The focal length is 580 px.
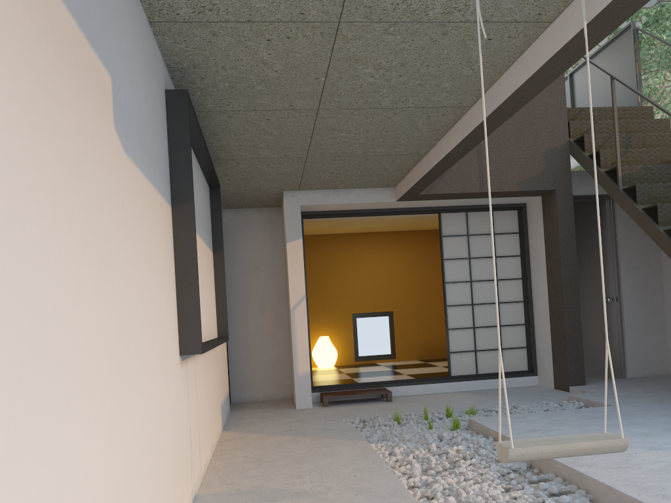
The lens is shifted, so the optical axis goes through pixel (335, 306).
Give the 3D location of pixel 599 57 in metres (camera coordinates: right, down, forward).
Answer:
(3.28, -3.09, 7.17)

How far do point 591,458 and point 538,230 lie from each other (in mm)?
3649

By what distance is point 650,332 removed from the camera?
6230 millimetres

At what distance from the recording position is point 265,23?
2508mm

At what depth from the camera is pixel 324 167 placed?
16.4ft

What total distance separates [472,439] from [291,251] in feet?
8.96

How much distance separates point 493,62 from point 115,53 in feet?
6.64

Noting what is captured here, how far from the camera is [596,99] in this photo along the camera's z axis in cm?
729

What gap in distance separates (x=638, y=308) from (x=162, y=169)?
5462 mm

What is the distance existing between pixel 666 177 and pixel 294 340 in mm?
3742

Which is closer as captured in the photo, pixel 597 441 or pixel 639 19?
pixel 597 441

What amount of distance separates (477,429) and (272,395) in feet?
9.47

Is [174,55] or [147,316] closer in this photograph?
[147,316]

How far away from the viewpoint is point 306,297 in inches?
246

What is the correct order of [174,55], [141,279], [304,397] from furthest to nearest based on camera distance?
[304,397] → [174,55] → [141,279]

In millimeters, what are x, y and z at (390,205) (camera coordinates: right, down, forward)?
(582, -1067, 6158)

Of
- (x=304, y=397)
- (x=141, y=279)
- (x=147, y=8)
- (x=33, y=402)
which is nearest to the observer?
(x=33, y=402)

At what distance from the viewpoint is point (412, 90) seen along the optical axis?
3.36 m

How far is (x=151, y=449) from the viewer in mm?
2011

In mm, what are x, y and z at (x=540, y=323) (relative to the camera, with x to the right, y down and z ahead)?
(2237, 186, 6300)

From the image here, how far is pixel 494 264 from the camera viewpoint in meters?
2.14

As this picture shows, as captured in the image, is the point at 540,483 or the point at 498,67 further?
the point at 498,67

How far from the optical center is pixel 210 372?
410 centimetres
